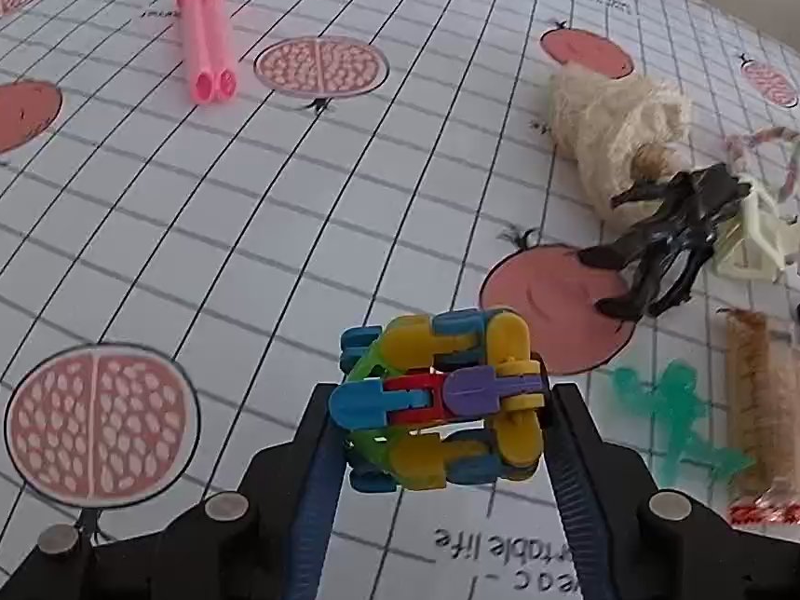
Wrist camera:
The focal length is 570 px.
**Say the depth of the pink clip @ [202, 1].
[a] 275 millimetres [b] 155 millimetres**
a

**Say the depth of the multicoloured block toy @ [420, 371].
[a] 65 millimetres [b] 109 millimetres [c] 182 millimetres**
b

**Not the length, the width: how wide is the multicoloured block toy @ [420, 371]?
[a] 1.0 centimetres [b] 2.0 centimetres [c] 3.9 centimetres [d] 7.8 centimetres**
c

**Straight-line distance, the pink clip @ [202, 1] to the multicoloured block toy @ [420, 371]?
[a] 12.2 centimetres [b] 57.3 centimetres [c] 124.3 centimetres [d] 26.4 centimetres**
d

